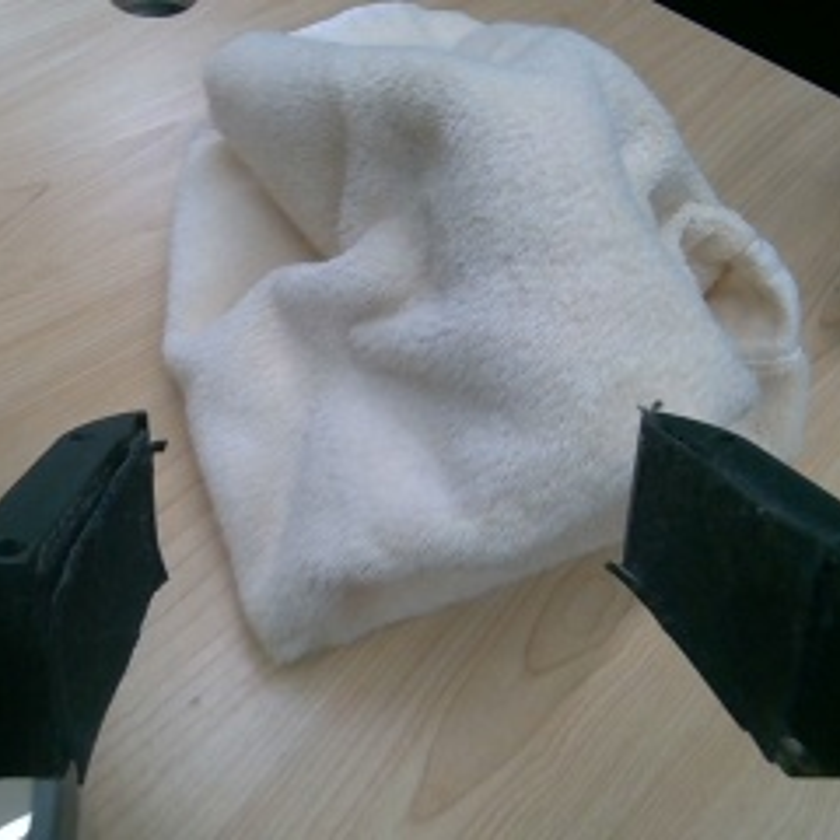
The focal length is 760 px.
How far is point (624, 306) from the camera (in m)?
0.200
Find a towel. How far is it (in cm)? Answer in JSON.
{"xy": [470, 274], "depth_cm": 21.0}
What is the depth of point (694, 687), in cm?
23.4
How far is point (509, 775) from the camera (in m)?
0.216
